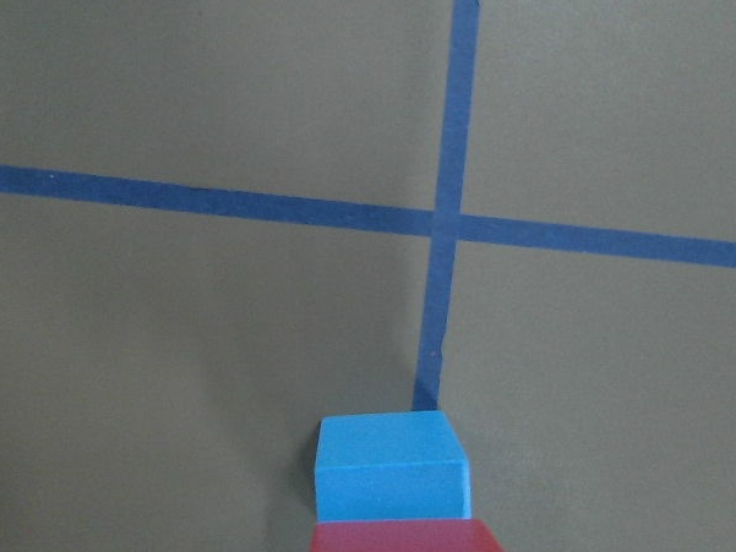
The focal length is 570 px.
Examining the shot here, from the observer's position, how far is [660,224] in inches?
8.71

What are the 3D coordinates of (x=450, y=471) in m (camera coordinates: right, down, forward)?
(0.025, 0.059, 0.171)

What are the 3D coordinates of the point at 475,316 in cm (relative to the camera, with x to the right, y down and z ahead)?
(4.2, 1.6, 22.1)

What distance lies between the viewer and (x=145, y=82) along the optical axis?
8.16 inches

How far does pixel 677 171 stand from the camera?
0.721 ft

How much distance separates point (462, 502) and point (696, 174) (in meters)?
0.154

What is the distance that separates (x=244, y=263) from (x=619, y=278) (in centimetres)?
14.5

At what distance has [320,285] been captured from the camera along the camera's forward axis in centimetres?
21.7

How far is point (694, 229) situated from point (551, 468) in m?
0.110

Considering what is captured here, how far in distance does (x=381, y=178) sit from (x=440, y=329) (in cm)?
6.3

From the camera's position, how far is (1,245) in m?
0.210

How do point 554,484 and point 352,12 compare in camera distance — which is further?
point 554,484

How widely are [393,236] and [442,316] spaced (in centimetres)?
3.6

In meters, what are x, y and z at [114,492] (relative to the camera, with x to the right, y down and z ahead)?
(-0.099, 0.085, 0.221)

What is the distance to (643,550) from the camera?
0.768 feet

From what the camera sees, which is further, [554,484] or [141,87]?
[554,484]

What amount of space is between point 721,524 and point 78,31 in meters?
0.318

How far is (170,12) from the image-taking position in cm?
20.6

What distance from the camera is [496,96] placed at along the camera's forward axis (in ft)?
0.702

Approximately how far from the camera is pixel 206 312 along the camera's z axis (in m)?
0.216
